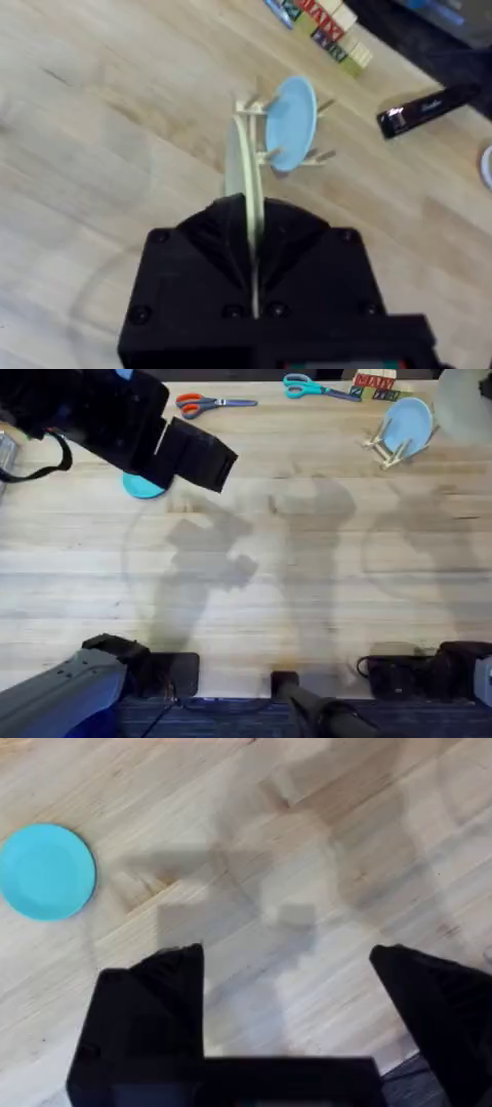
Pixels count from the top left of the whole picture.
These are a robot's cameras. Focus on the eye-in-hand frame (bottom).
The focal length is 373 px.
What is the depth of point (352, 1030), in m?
0.483
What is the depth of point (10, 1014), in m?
0.463
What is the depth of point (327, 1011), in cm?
47.9
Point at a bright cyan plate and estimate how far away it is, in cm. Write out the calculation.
Position in the image: (45, 871)
Endpoints: (43, 824), (49, 920)
Apparent span = sqrt((49 - 43)^2 + (920 - 824)^2) = 96 px
True span: about 11.4 cm
Depth = focal length * true span / apparent span = 373 * 11.4 / 96 = 44.3 cm
